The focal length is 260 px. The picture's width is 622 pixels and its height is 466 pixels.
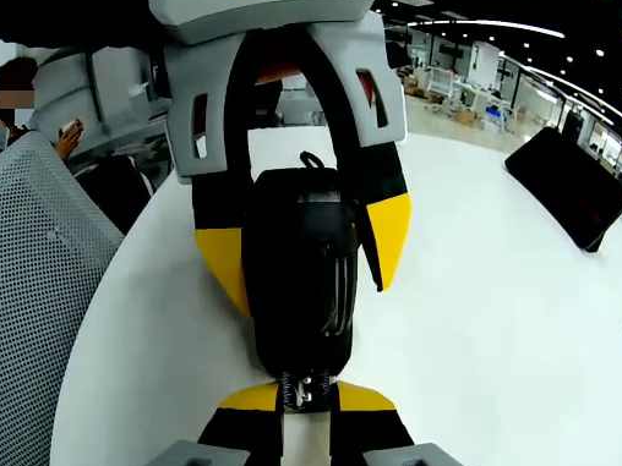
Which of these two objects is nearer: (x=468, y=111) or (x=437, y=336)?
(x=437, y=336)

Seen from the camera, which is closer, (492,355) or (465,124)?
(492,355)

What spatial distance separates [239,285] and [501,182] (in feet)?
1.320

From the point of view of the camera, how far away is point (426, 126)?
2.771 meters

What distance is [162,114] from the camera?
3.368ft

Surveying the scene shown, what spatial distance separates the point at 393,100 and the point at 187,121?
8.2 centimetres

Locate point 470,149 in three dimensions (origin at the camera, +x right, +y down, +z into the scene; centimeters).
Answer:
(30.6, -16.7, 41.5)

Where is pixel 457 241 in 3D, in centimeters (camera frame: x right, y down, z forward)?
(13.5, 0.5, 21.4)

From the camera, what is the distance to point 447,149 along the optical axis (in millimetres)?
397

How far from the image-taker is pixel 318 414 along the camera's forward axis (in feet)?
0.365

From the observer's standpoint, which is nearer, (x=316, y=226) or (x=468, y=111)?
(x=316, y=226)

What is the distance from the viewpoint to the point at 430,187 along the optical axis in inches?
11.33

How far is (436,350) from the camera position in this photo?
136 mm

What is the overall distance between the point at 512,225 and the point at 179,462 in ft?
1.119

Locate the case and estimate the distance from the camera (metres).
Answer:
(298, 269), 0.091 metres

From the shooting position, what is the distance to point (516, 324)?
144 mm

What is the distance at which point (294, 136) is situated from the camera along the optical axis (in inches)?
16.96

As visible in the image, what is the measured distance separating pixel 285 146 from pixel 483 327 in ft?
1.180
